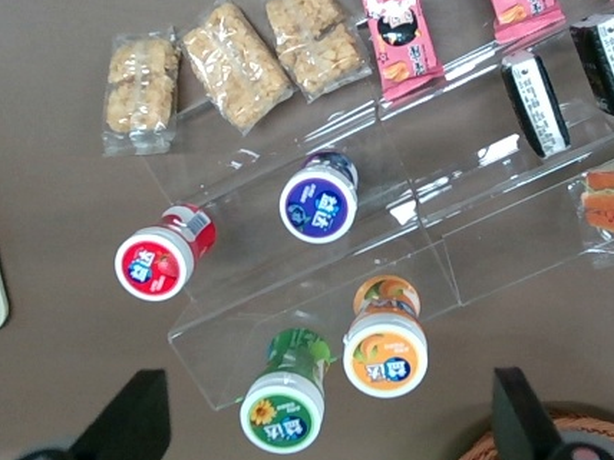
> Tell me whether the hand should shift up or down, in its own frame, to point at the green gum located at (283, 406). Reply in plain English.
To aim directly at the green gum located at (283, 406), the end effector must shift, in its own frame, down.
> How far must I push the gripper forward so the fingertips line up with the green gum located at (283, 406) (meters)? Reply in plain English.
The forward distance from the fingertips along the gripper's pointing direction to the green gum located at (283, 406) is 0.198 m.
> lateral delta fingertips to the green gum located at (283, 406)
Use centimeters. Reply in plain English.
The left/right displacement of the green gum located at (283, 406) relative to the tool tip is 5.0 cm left.
